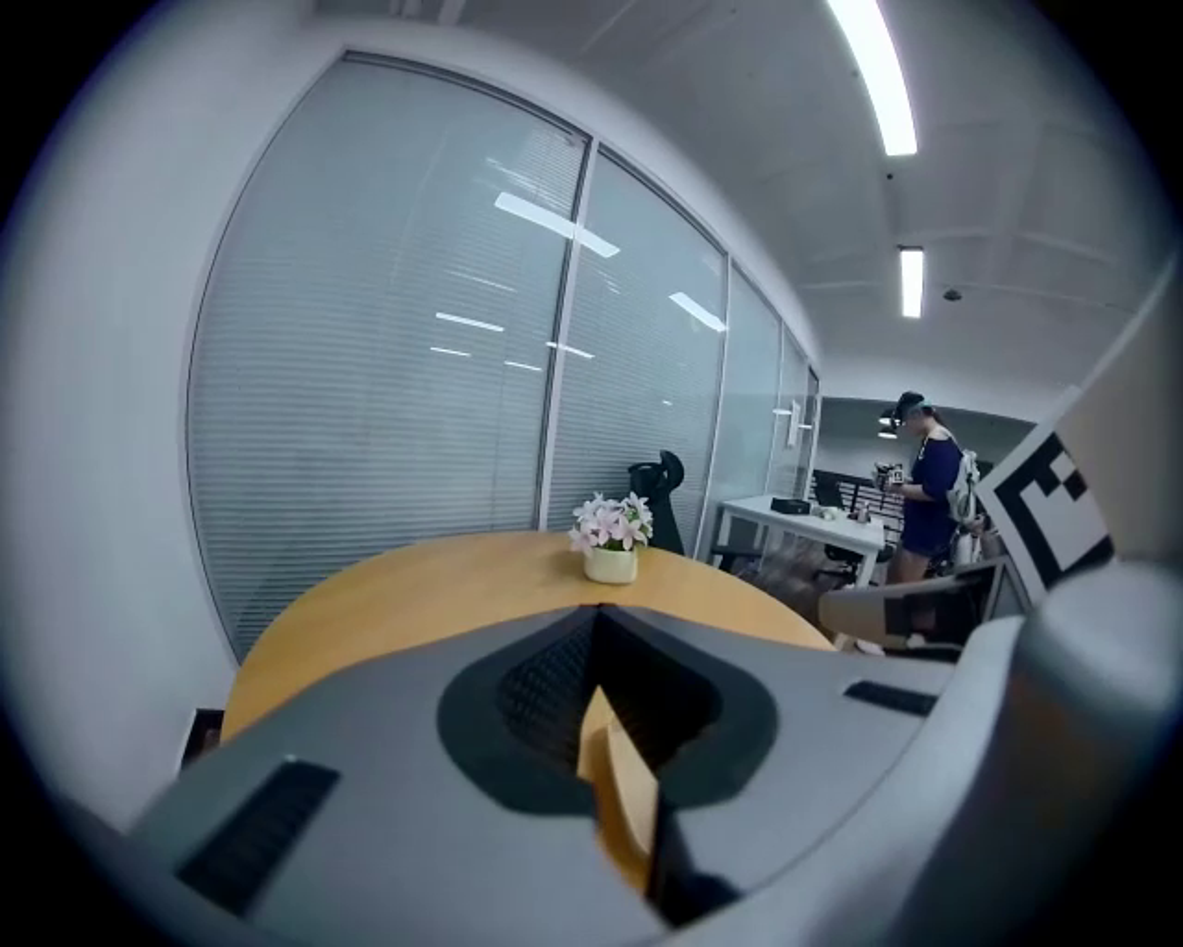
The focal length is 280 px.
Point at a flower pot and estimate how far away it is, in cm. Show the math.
Location: (610, 566)
Opposite edges: (585, 565), (636, 565)
Apparent span = 636 − 585 = 51 px
True span ≈ 11.8 cm
Distance from the camera = focal length × true span / apparent span = 280 × 11.8 / 51 = 64.8 cm
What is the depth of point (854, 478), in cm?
307.3
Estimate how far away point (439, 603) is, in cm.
44.1
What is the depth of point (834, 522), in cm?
142.1
